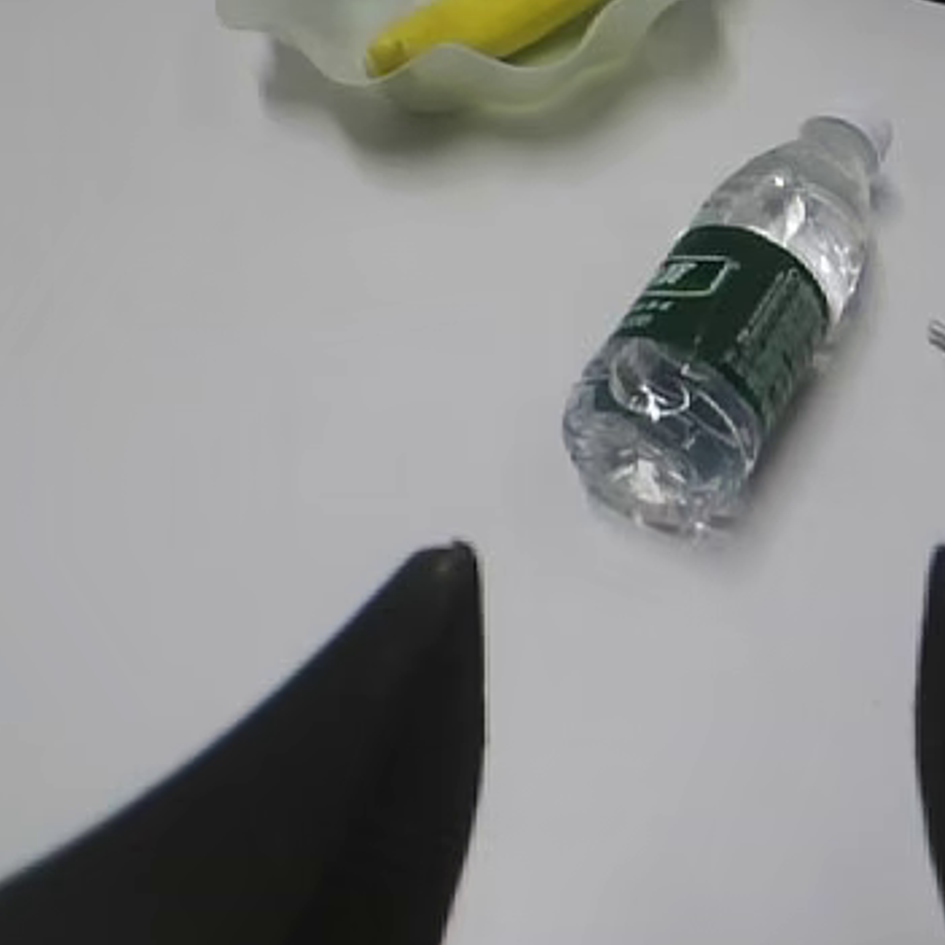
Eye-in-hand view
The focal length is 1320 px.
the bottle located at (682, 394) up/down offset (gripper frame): Down: 9.2 cm.
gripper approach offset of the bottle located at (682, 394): 23.9 cm.
